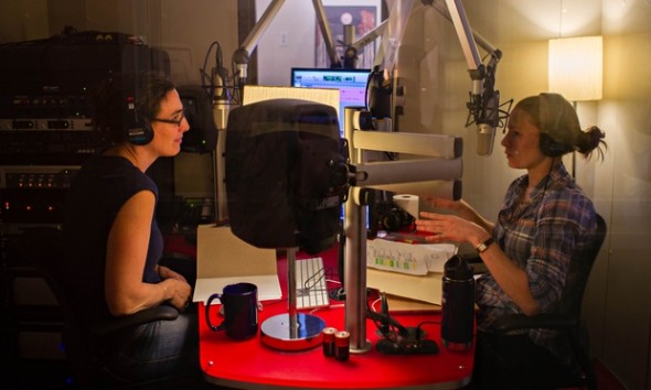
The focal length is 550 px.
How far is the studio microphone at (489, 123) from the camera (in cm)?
167.4
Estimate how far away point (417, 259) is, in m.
1.48
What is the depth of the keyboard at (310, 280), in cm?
162.4
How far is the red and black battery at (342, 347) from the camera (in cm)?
116.0
